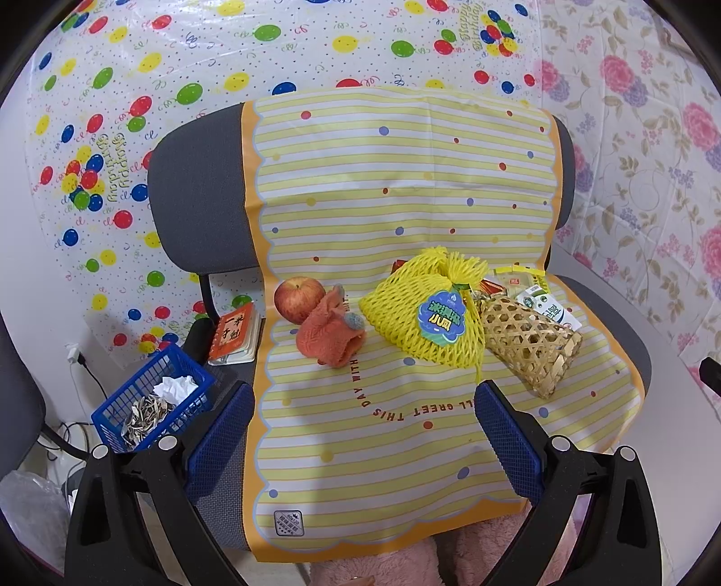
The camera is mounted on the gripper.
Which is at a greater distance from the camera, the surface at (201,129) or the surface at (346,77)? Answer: the surface at (346,77)
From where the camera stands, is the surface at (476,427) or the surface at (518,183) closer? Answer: the surface at (476,427)
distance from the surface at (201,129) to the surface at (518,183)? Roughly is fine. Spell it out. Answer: five hundred fifty-five millimetres
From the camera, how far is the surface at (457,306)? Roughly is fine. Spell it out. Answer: three hundred twenty millimetres
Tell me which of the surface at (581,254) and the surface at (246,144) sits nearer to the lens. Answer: the surface at (246,144)
